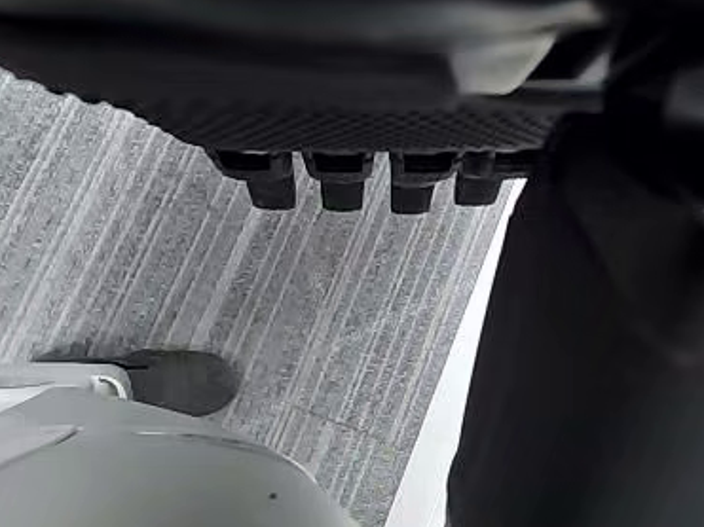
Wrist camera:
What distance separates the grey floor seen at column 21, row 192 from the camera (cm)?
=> Roughly 55.1 centimeters.
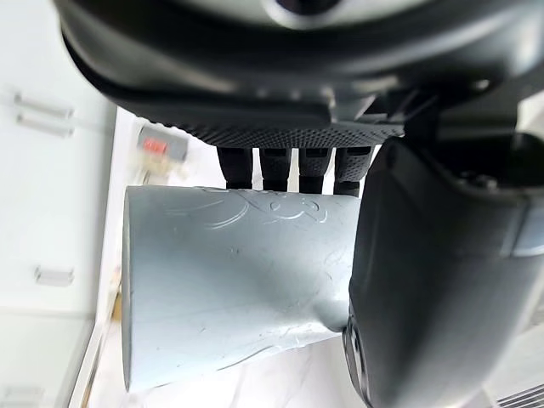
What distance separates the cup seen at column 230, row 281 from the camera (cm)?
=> Roughly 8.1 centimeters.
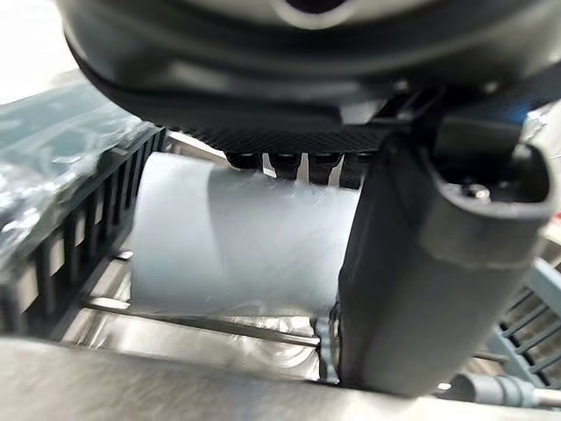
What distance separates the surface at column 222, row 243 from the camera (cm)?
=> Roughly 9.0 centimeters.
